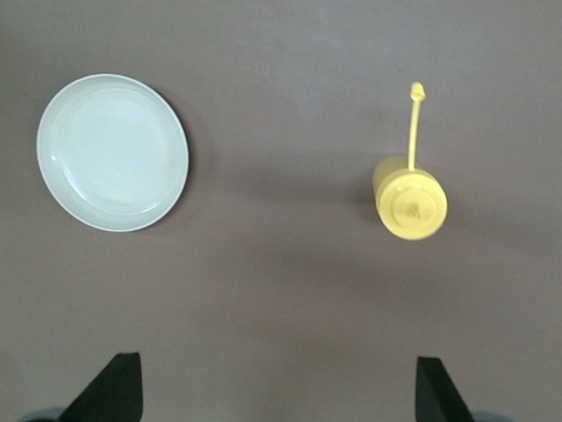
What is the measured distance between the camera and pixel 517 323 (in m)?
0.591

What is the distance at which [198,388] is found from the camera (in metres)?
0.683

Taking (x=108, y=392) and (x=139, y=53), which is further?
(x=139, y=53)

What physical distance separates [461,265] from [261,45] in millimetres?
372

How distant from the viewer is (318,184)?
0.592 metres

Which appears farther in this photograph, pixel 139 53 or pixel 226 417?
pixel 226 417

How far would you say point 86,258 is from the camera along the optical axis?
66.5cm

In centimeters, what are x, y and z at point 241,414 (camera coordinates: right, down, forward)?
(-5.6, 29.1, 68.2)

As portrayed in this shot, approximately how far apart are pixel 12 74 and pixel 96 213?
210 mm

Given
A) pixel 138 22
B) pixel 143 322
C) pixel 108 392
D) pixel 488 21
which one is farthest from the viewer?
pixel 143 322

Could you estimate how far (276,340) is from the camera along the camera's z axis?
0.648 meters

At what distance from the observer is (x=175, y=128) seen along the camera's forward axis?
0.588 m

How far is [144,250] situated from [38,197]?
162mm

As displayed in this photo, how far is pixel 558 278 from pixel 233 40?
50.5 centimetres

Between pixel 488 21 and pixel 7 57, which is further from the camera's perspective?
pixel 7 57

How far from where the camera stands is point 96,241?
657mm

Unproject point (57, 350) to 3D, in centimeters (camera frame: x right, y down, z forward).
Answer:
(-32.3, 20.2, 70.4)

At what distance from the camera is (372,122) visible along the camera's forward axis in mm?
565

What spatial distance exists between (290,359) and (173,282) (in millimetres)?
193

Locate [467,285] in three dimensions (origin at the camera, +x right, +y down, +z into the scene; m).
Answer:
(0.241, 0.097, 0.591)

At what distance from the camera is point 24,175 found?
652mm

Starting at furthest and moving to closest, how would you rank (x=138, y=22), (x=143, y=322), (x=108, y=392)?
(x=143, y=322) > (x=138, y=22) > (x=108, y=392)

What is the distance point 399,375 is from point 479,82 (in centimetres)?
39.5
